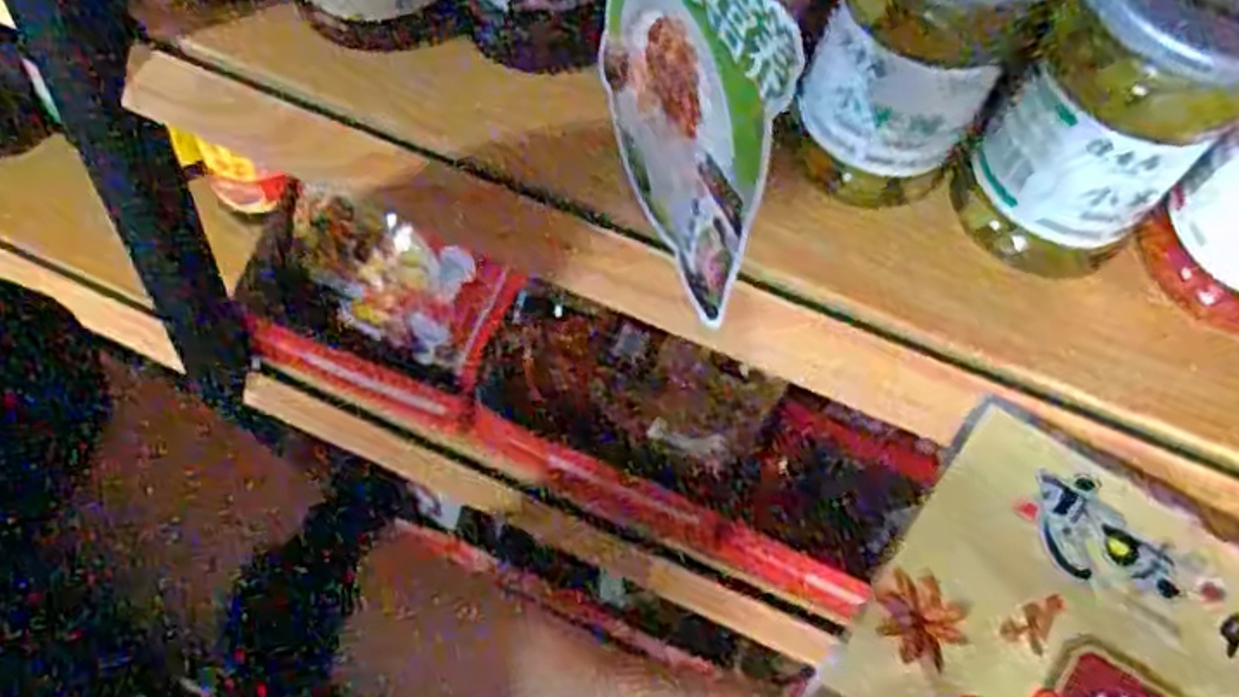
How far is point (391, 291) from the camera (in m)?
0.62
